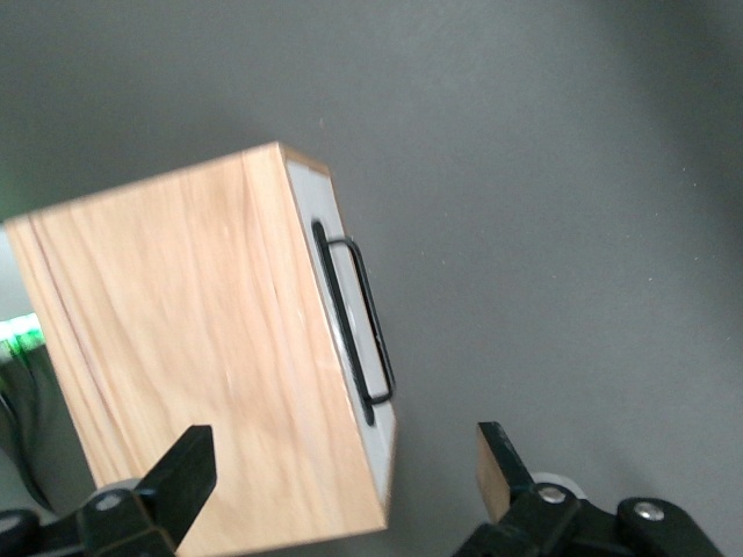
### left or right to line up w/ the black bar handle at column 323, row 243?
Left, judging by the image.

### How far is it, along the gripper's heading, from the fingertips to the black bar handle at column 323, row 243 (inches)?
About 10.1 inches along the axis.

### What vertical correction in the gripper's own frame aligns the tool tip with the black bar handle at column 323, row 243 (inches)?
The gripper should go 3.0 inches up.

